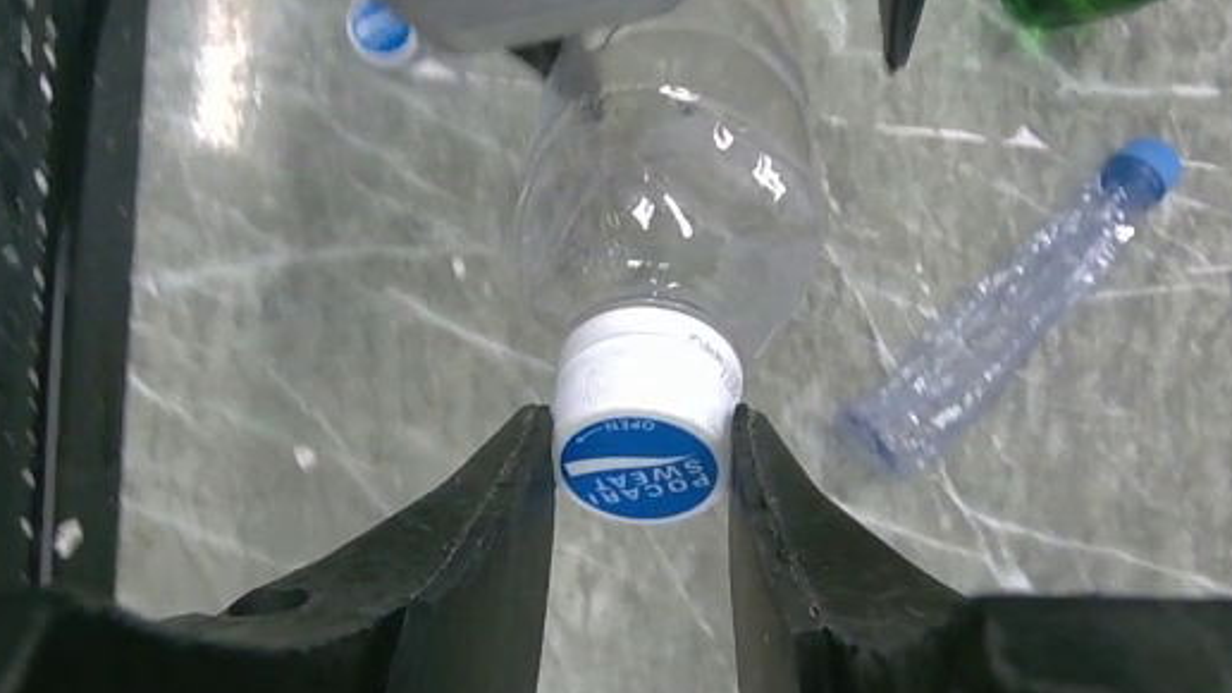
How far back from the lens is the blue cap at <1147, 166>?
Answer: It's 0.471 m away.
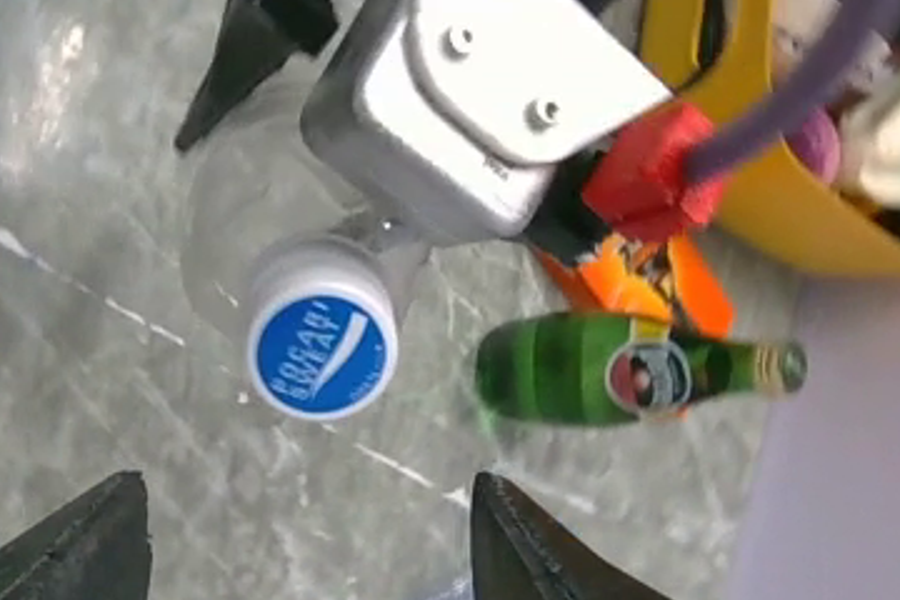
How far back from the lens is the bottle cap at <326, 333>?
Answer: It's 0.189 m away.
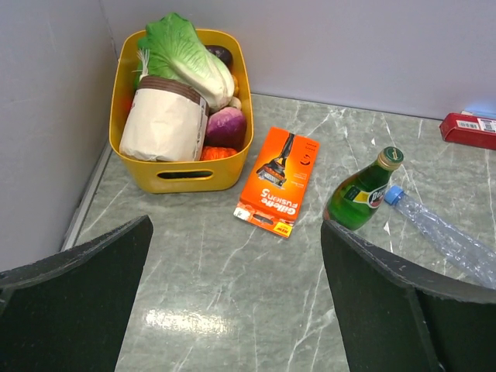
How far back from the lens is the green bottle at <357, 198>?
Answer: It's 0.421 m away.
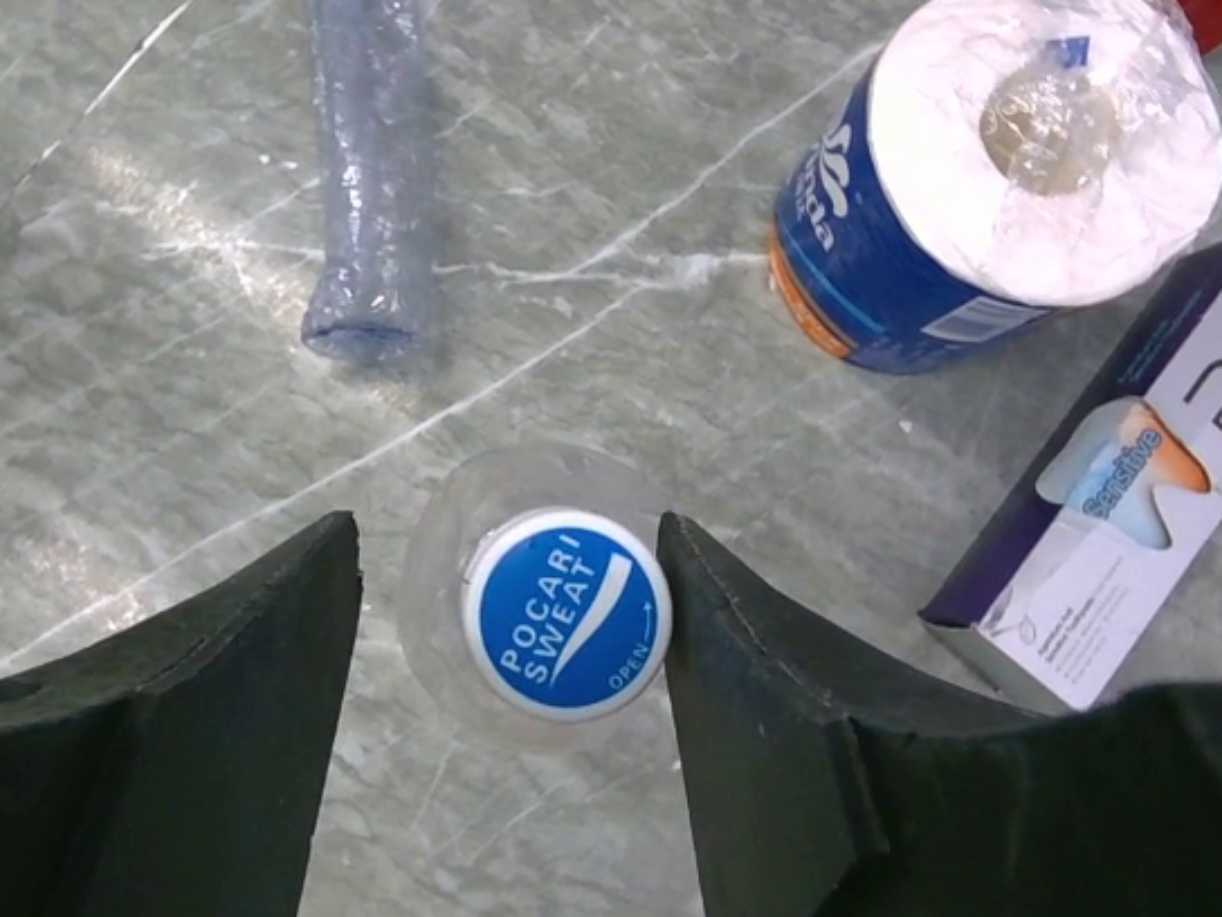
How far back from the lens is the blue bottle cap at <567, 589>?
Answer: It's 0.127 m away.
